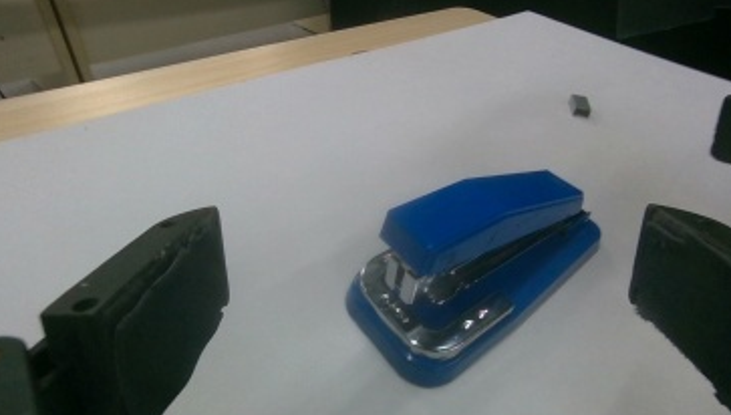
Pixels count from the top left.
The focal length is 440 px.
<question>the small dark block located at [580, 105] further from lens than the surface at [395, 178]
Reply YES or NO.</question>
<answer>YES</answer>
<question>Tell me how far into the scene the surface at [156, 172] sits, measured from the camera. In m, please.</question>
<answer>0.248</answer>
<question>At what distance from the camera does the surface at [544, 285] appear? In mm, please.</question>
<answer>195</answer>
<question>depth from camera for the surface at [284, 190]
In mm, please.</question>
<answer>245</answer>
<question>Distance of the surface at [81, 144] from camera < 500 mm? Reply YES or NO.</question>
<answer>YES</answer>
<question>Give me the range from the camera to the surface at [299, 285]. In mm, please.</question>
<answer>197</answer>
